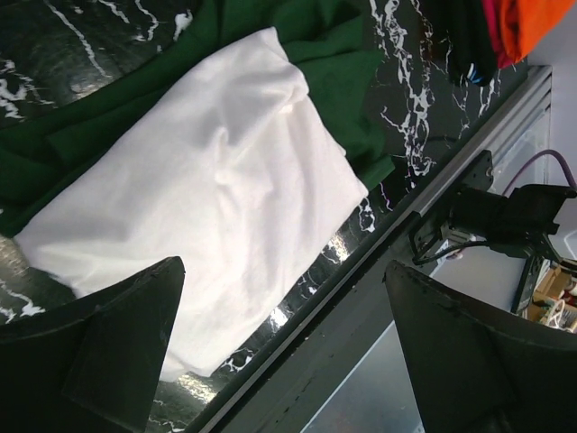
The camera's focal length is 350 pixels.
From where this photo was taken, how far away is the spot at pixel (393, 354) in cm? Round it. ~55 centimeters.
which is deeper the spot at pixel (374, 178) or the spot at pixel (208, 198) The spot at pixel (374, 178).
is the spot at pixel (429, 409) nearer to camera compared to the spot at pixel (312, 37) Yes.
